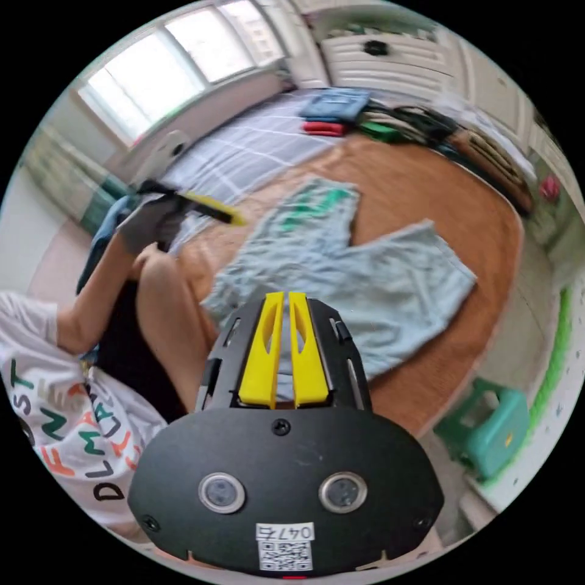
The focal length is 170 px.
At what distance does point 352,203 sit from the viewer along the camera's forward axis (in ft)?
1.13

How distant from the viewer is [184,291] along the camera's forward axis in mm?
348

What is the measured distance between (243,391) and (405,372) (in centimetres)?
25.2

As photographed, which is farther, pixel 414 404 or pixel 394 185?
pixel 394 185

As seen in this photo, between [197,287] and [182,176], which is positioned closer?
[197,287]

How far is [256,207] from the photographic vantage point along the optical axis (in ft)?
1.38

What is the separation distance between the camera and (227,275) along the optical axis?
357 mm

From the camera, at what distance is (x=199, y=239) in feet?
1.45

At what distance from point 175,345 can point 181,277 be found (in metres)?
0.17

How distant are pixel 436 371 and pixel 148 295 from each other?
522 millimetres

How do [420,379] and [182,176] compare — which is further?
[182,176]

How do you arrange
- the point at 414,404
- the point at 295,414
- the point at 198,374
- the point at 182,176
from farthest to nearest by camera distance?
the point at 182,176 → the point at 198,374 → the point at 414,404 → the point at 295,414

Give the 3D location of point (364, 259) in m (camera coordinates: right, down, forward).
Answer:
(0.124, -0.068, 0.281)

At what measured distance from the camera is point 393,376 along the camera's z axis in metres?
0.21

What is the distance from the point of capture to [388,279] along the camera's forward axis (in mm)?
255

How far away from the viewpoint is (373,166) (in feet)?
1.22

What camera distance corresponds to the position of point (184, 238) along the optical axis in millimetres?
464

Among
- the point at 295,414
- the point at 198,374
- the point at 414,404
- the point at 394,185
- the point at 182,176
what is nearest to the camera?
the point at 295,414

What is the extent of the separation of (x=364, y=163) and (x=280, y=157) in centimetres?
30.7

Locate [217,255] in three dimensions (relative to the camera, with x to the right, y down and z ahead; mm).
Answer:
(-192, -106, 395)

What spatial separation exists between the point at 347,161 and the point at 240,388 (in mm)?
593

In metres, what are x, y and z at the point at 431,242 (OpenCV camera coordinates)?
(0.253, -0.102, 0.246)

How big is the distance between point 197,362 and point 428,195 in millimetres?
631
